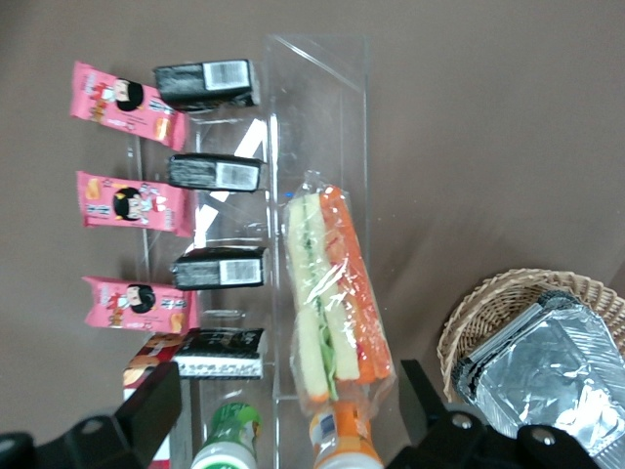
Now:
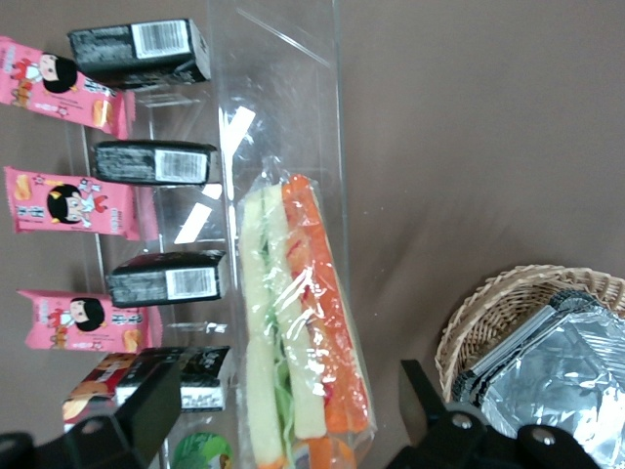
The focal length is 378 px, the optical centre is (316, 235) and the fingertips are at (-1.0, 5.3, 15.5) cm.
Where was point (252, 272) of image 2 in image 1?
[299, 261]
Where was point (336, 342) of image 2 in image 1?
[365, 314]
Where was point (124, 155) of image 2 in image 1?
[192, 166]
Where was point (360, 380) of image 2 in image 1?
[384, 342]
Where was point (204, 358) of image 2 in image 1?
[244, 336]
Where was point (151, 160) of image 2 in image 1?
[213, 171]
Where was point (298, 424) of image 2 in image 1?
[339, 370]
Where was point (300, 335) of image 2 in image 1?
[338, 308]
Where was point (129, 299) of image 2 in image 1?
[189, 283]
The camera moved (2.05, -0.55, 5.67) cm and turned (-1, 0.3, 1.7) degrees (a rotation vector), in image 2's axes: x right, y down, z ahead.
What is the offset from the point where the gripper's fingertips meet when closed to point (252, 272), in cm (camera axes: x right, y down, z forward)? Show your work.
Same point in image 1: (299, 261)
Lens distortion: small
Corrected for the turn = (299, 261) rotated by (1, -0.3, -1.7) degrees = (298, 255)
Shift in x = 298 - 252 = 46 px
Pixels from centre = 298 - 316 = -18 px
Depth = (focal length × move right - pixels from centre × move ahead) / shift = (378 × 2.05 - (-18) × 5.67) / 46 = (774.9 - (-102.06)) / 46 = 876.96 / 46 = 19.1 cm
Right of the camera = (x - centre x) × depth / focal length = (252 - 316) × 19.1 / 378 = -3.2 cm
Down from the camera = (y - centre y) × depth / focal length = (272 - 235) × 19.1 / 378 = 1.9 cm
From the fingertips = (right, down, depth) - fingertips = (-3.2, 1.9, 19.1) - (-1.0, 5.3, 15.5) = (-2.2, -3.4, 3.6) cm
Between the fingers? no
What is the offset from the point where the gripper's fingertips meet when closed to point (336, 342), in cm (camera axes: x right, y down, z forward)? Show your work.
Same point in image 1: (365, 314)
Lens distortion: small
Corrected for the turn = (365, 314) rotated by (1, -0.3, -1.7) degrees = (365, 306)
Shift in y = 306 - 342 = -36 px
Pixels from centre = 306 - 235 = 71 px
Depth = (focal length × move down - pixels from centre × move ahead) / shift = (378 × (-0.55) - 71 × 5.67) / (-36) = (-207.9 - 402.57) / (-36) = -610.47 / (-36) = 17.0 cm
Right of the camera = (x - centre x) × depth / focal length = (336 - 316) × 17.0 / 378 = 0.9 cm
Down from the camera = (y - centre y) × depth / focal length = (342 - 235) × 17.0 / 378 = 4.8 cm
From the fingertips = (right, down, depth) - fingertips = (0.9, 4.8, 17.0) - (-1.0, 5.3, 15.5) = (1.9, -0.5, 1.5) cm
Between the fingers? no
